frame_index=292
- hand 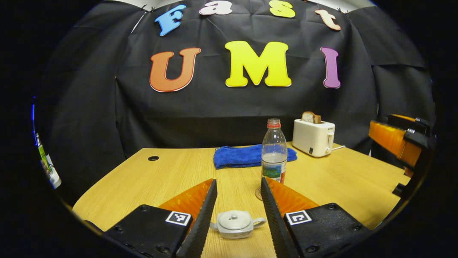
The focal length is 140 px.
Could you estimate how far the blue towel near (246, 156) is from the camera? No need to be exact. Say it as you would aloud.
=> Five hundred nineteen millimetres.
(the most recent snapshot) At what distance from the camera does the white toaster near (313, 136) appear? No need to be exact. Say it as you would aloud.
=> Four hundred sixty-nine millimetres.
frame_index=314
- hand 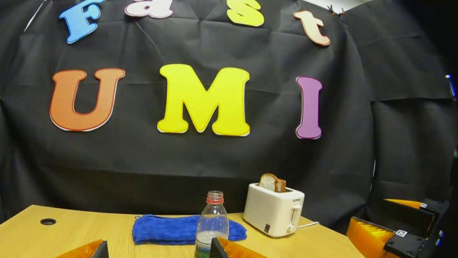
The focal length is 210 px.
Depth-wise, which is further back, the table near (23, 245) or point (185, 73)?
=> Point (185, 73).
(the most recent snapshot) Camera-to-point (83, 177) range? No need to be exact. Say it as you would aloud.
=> Five hundred seventy-two millimetres.
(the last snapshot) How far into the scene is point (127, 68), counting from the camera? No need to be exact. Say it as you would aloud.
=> Seven hundred three millimetres.
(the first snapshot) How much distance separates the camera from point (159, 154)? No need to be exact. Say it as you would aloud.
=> Six hundred four millimetres.
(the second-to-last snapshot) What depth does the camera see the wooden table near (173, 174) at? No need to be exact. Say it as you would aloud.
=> Four hundred thirty-three millimetres.
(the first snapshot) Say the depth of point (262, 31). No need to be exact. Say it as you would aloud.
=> Five hundred sixty millimetres.
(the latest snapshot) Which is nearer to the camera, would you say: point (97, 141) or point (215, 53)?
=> Point (97, 141).
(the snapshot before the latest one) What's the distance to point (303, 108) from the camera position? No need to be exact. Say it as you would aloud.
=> Six hundred thirty-three millimetres.
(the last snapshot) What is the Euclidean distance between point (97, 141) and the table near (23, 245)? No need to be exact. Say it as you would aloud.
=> Four hundred seventy-six millimetres.
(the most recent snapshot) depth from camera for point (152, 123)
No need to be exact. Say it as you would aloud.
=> Six hundred eighty-five millimetres.
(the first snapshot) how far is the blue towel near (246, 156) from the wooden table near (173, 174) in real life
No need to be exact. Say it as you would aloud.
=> Two hundred eighty-four millimetres.
